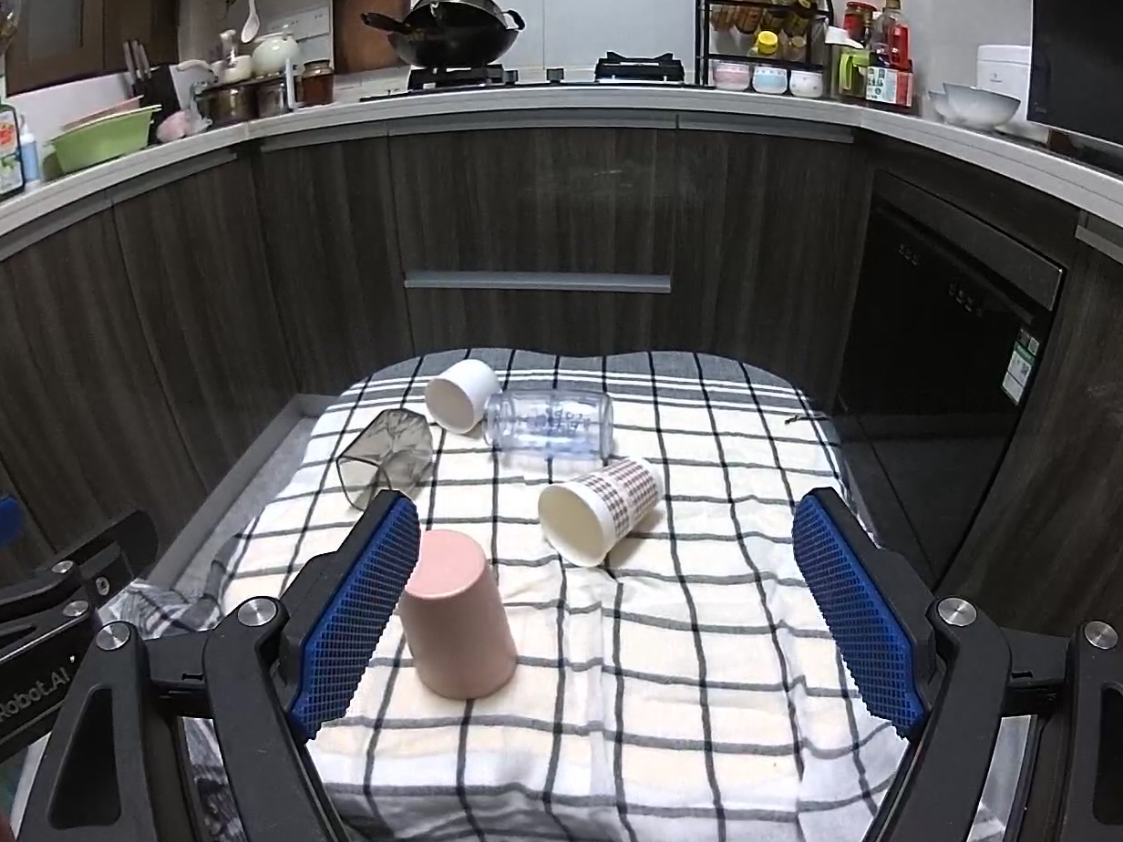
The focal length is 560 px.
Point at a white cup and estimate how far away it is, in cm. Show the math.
Pixel: (458, 393)
Endpoints: (441, 424), (478, 360)
Size in the image = sqrt((478 - 441)**2 + (424 - 360)**2) = 74 px
Actual size ~ 8.3 cm
Depth = focal length * actual size / size in the image = 560 * 8.3 / 74 = 62.8 cm
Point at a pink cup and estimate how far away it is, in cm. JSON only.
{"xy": [458, 631], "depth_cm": 29.2}
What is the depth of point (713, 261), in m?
1.156
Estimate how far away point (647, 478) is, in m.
0.470
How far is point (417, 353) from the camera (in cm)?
129.7
